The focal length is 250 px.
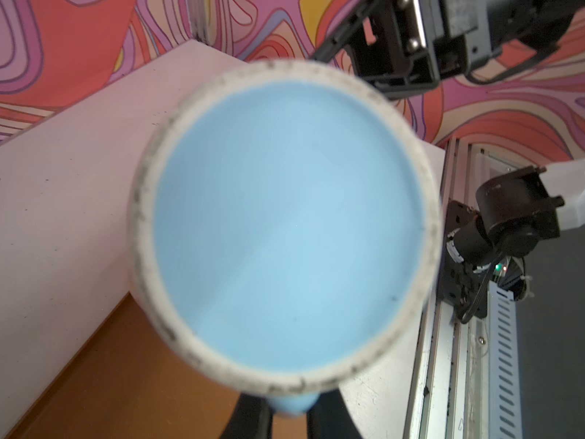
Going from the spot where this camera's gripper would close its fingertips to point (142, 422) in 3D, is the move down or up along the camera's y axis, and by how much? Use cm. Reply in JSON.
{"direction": "down", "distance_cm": 14.4}

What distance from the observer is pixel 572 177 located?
0.282 metres

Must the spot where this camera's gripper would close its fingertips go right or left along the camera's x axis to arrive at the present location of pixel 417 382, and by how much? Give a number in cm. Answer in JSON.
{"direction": "right", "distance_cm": 15.9}

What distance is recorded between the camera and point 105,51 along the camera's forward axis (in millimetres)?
504

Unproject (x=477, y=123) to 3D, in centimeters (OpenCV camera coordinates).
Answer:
(41.4, -20.1, 55.7)

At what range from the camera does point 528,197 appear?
0.975 ft

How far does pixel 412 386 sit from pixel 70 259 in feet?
1.526

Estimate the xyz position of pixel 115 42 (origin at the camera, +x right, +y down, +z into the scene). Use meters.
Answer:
(-0.384, -0.358, 0.515)

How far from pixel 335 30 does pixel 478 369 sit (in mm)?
407

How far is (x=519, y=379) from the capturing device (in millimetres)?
330

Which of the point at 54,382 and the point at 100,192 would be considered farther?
the point at 100,192

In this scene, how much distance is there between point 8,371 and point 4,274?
0.373 ft

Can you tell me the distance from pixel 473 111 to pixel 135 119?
704 millimetres

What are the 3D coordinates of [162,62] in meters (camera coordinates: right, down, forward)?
(-0.310, -0.351, 0.572)

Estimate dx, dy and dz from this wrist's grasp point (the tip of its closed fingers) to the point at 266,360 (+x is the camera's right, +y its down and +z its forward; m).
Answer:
(-0.003, -0.022, -0.045)

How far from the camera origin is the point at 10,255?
30.7 cm

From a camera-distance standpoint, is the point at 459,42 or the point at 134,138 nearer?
the point at 459,42

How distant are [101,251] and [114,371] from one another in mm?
146

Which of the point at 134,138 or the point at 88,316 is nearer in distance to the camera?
the point at 88,316

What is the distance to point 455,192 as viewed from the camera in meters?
0.496

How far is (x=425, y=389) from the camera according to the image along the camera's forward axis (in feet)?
1.024

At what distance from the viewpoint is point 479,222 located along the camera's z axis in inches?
14.27

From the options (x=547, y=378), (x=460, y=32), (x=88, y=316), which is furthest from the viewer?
(x=547, y=378)

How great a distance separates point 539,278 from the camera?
16.40 inches

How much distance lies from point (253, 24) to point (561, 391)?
0.871 metres

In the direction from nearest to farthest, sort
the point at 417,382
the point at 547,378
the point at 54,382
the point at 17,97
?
the point at 54,382 < the point at 417,382 < the point at 547,378 < the point at 17,97

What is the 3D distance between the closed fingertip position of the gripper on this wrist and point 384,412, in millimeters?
276
